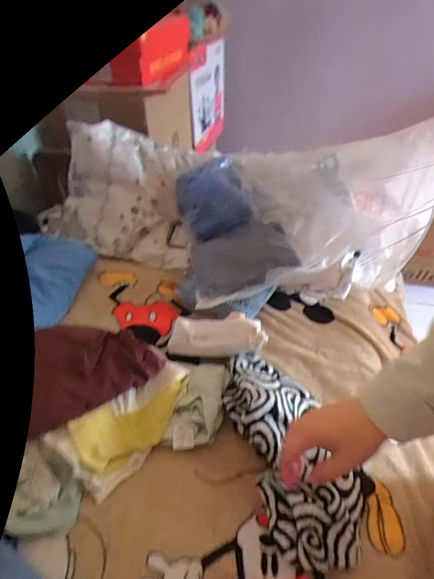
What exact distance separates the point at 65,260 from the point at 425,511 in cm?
74.5

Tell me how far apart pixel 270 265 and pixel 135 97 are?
0.616 meters

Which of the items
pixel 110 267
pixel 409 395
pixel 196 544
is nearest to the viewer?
pixel 409 395

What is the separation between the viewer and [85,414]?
1.642ft

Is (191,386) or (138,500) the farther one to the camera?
(191,386)

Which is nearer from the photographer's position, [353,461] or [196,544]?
[353,461]

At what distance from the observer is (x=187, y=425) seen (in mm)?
523

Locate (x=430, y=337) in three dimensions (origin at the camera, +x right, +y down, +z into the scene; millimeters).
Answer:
(190, 42, 321)

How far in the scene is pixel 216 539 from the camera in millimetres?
443

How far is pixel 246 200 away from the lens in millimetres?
735

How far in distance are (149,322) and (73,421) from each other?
24.7 cm

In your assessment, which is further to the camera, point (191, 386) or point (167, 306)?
point (167, 306)

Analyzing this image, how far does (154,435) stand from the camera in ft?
1.722

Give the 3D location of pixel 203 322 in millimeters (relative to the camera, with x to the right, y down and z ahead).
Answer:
(-23, 57, 621)

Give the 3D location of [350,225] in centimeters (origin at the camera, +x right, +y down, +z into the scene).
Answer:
(24.8, -11.9, 67.1)

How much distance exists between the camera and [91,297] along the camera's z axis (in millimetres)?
741

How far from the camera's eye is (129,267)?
0.806 m

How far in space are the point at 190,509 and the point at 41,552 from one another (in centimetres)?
18.2

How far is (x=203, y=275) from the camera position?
2.224 feet

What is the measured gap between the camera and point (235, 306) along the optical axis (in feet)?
2.229

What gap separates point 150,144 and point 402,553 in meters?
0.901

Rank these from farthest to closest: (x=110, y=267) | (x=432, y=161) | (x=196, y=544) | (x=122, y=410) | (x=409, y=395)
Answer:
(x=110, y=267), (x=432, y=161), (x=122, y=410), (x=196, y=544), (x=409, y=395)

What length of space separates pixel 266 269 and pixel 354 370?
232 millimetres
